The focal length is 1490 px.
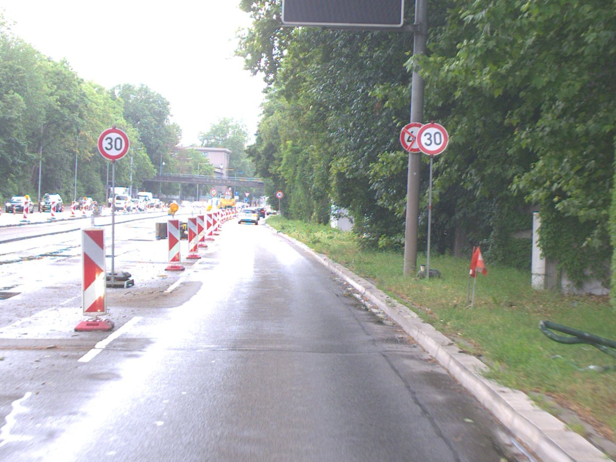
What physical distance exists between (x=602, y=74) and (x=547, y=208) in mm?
5285

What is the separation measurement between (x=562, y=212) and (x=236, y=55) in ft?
86.4

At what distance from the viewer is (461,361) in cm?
1425

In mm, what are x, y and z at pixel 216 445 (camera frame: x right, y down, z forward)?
(-592, 1378, 9649)

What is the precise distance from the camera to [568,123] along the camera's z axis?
2603 cm

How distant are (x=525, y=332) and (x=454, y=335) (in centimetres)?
82

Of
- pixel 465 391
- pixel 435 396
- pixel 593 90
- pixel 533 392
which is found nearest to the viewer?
pixel 533 392

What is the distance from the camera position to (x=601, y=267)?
25922 mm

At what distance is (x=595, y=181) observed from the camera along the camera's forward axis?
22.8 meters

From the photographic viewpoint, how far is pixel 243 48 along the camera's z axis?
50.5 meters

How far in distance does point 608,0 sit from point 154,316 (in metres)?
7.67

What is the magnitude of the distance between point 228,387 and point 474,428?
2.91 m

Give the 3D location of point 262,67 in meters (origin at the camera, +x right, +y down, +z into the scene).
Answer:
(-1.54, -5.47, 50.19)

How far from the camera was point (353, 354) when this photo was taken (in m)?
16.1

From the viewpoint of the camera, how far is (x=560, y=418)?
1005 cm

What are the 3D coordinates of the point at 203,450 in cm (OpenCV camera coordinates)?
(-65, 136, 933)

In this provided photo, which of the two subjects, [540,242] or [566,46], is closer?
[566,46]

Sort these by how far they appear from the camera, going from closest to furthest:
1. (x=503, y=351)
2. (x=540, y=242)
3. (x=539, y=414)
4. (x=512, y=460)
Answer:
1. (x=512, y=460)
2. (x=539, y=414)
3. (x=503, y=351)
4. (x=540, y=242)

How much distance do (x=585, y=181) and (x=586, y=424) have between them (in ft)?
45.0

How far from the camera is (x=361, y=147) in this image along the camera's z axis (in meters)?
38.0

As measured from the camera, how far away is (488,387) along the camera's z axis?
40.1ft

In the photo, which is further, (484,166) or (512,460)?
(484,166)

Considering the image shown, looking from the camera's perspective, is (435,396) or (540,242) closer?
(435,396)
